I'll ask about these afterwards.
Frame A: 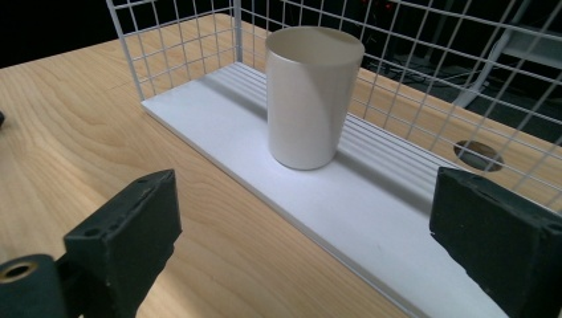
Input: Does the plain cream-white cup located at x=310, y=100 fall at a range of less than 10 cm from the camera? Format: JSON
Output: {"estimate": false}
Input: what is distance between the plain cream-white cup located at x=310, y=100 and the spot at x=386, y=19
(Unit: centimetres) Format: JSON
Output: {"estimate_cm": 183.9}
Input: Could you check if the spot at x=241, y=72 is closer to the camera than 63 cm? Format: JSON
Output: {"estimate": true}
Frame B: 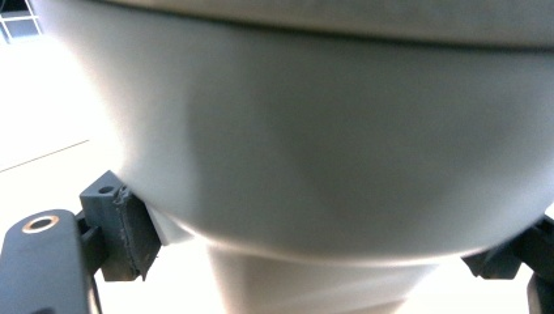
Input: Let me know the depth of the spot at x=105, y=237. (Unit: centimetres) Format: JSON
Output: {"estimate_cm": 7.4}
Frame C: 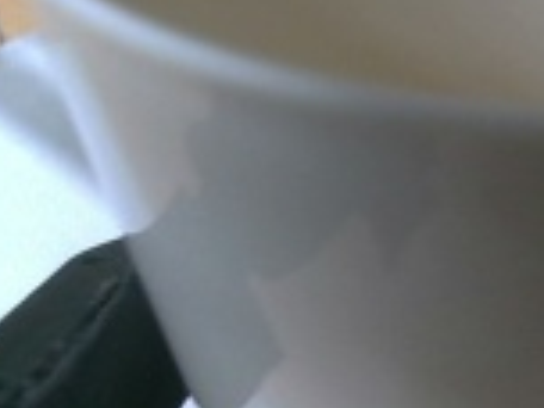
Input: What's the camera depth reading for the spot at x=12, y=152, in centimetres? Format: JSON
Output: {"estimate_cm": 20.8}
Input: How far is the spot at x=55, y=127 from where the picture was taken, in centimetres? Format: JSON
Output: {"estimate_cm": 21.3}
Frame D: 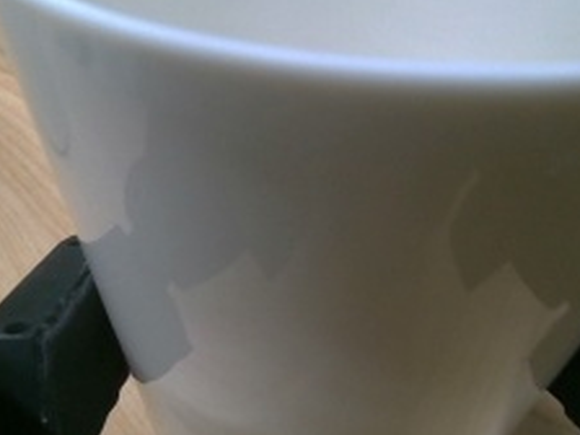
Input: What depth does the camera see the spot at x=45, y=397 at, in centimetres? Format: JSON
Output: {"estimate_cm": 6.3}
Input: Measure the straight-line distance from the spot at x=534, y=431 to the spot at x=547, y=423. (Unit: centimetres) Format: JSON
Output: {"estimate_cm": 0.4}
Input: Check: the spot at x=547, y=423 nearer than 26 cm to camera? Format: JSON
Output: {"estimate": true}
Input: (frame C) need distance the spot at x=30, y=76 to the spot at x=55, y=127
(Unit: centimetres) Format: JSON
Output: {"estimate_cm": 2.7}
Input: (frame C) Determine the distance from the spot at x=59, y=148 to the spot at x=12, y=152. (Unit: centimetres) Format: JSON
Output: {"estimate_cm": 1.1}
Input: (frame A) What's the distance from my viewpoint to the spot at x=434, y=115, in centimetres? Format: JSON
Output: {"estimate_cm": 36.1}
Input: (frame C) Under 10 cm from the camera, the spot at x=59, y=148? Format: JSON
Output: {"estimate": false}
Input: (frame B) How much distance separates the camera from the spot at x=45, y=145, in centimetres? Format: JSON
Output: {"estimate_cm": 20.6}
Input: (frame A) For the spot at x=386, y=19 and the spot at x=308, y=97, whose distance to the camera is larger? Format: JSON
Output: {"estimate": "spot at x=386, y=19"}
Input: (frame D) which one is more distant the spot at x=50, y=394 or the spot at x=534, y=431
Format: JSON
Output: {"estimate": "spot at x=534, y=431"}
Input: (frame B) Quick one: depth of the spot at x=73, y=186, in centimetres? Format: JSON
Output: {"estimate_cm": 18.8}
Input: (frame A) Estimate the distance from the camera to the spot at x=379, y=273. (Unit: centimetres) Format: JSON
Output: {"estimate_cm": 19.6}
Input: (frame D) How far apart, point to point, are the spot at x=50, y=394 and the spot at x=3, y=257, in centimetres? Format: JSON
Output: {"estimate_cm": 11.8}
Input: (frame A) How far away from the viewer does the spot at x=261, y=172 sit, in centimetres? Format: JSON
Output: {"estimate_cm": 25.8}
